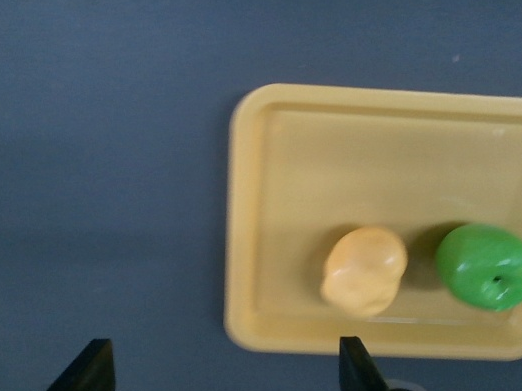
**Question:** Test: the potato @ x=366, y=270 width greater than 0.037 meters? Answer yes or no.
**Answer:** yes

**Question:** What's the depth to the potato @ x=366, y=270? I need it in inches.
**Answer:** about 13.7 inches

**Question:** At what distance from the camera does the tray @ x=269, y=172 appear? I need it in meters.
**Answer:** about 0.357 meters

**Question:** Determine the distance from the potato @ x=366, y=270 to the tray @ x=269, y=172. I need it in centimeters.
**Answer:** about 12.5 centimeters

